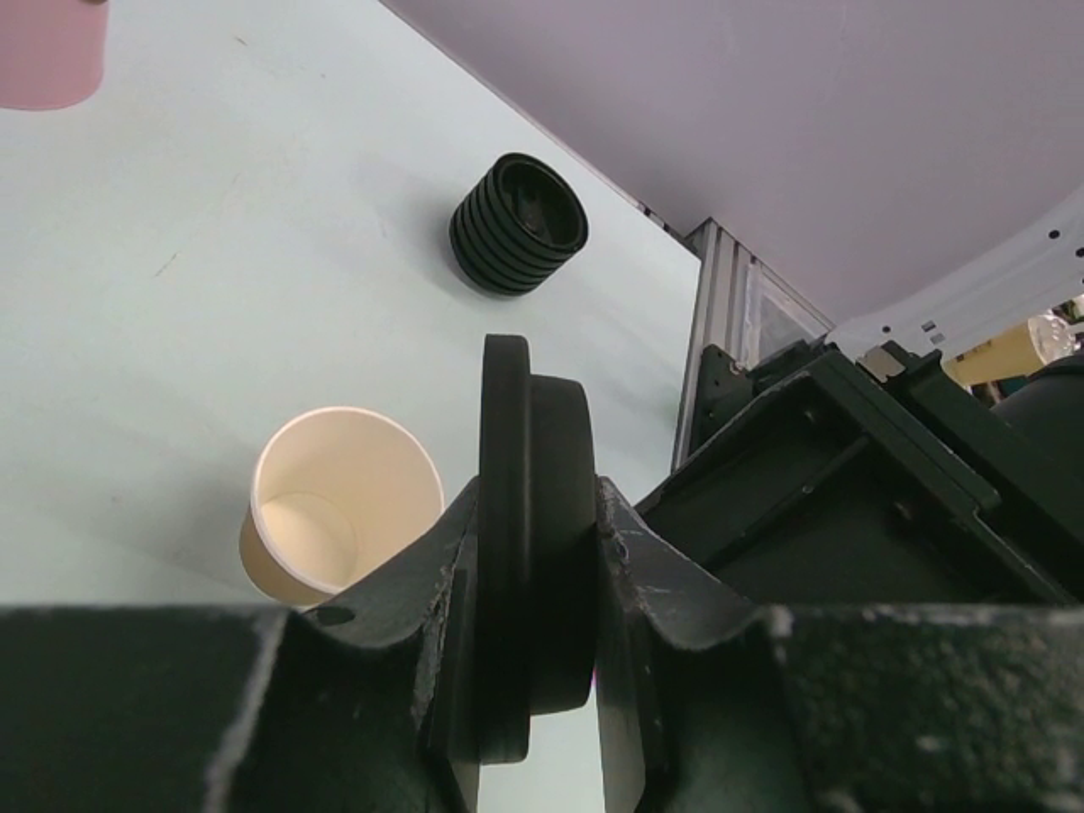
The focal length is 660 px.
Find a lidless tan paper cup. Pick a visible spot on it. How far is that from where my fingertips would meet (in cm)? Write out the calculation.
Where the fingertips would meet: at (539, 490), depth ≈ 14.9 cm
Lidless tan paper cup: at (348, 490), depth ≈ 36.2 cm
Ahead = object depth − fingertip depth = 36.2 − 14.9 = 21.3 cm
Right of the fingertips ≈ -10.8 cm
Down from the fingertips ≈ 2.6 cm
Distance = √(ahead² + right² + down²) = √(21.3² + (-10.8)² + 2.6²) = 24.0 cm
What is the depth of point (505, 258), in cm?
49.2
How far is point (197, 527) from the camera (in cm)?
33.7
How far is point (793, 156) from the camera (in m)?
0.720
